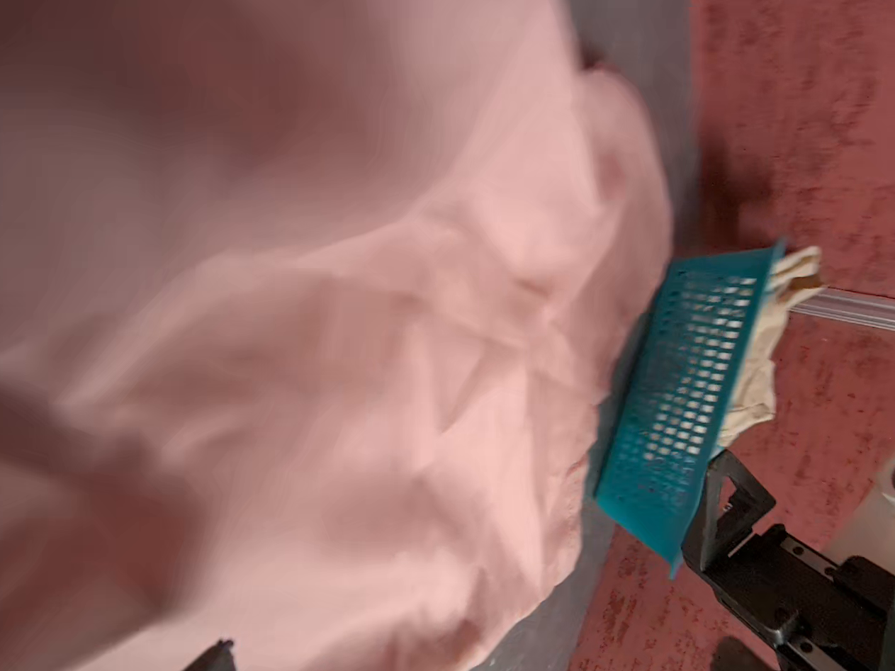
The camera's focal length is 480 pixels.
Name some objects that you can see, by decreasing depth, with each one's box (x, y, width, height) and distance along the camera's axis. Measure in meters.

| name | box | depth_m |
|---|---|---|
| beige cloth | [717, 247, 106, 201] | 0.656 |
| teal plastic basket | [595, 242, 189, 331] | 0.507 |

